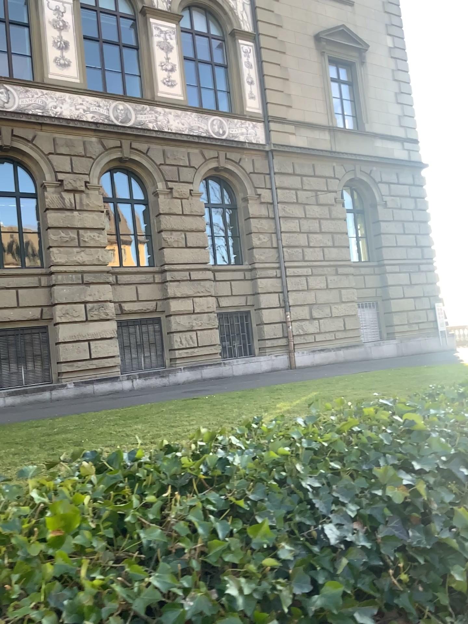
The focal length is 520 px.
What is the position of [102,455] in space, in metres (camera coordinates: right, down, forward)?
(-0.38, 0.44, 1.50)

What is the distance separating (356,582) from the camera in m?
1.07

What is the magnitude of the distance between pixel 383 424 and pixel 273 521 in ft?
2.12

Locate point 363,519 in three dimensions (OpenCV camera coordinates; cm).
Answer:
(31, 51, 123)

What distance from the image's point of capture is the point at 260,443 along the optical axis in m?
1.55

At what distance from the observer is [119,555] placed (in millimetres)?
1062

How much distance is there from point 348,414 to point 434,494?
49cm

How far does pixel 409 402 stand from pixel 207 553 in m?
1.16

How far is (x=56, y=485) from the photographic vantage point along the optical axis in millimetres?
1262

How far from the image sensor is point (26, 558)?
102cm

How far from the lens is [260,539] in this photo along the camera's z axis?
1102 mm

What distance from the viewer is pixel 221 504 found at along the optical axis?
123 cm

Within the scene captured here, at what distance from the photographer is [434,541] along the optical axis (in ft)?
3.96

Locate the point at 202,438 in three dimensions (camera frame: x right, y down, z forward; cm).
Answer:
(-9, 40, 156)

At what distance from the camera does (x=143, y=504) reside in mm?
1243
